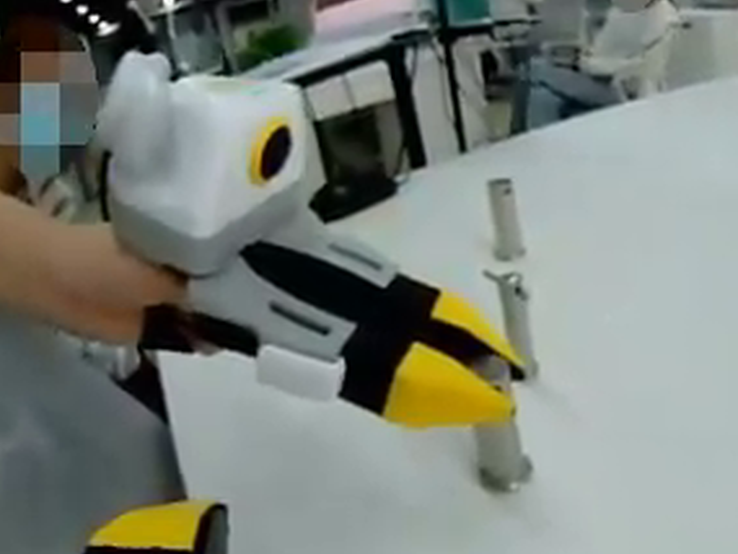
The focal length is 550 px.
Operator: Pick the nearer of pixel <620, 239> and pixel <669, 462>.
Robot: Pixel <669, 462>.
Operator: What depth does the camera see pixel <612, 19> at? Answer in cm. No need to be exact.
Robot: 201 centimetres.
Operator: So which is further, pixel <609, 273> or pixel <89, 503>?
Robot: Pixel <609, 273>.
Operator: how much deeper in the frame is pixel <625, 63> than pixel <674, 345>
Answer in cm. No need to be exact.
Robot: 169 centimetres.
